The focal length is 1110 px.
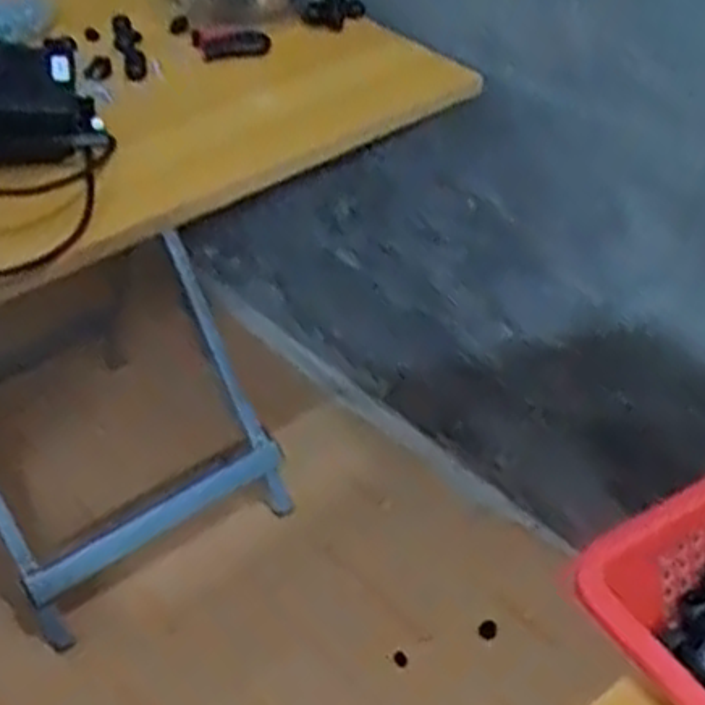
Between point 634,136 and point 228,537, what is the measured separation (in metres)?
0.579

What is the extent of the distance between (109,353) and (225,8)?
51.4cm

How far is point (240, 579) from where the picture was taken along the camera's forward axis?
1.116 m

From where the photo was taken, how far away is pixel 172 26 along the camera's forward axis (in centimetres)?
106.1

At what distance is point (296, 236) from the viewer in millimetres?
1364

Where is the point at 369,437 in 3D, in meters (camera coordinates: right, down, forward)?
(0.018, 0.092, 1.194)

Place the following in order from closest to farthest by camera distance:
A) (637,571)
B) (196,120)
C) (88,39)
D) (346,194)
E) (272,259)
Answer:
(637,571)
(196,120)
(88,39)
(346,194)
(272,259)

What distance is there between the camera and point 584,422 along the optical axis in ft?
3.383

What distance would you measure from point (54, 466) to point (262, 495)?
0.390m

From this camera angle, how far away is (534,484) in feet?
3.615

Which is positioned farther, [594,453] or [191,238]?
[191,238]

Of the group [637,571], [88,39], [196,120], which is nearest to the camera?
[637,571]

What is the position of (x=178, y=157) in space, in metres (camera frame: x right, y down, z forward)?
(-0.132, -0.148, 0.845)

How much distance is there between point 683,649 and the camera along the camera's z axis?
0.421 metres

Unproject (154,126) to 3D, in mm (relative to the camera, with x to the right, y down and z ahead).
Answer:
(-156, -178, 882)

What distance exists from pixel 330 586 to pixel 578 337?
34.5 cm

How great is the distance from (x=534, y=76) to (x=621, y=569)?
615 millimetres

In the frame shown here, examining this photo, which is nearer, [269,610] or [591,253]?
[591,253]

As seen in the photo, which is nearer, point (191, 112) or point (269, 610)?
point (191, 112)

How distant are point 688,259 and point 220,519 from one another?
0.558 m

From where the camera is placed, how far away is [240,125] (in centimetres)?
89.3

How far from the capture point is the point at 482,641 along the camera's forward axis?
1065mm

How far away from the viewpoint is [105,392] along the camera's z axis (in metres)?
1.409
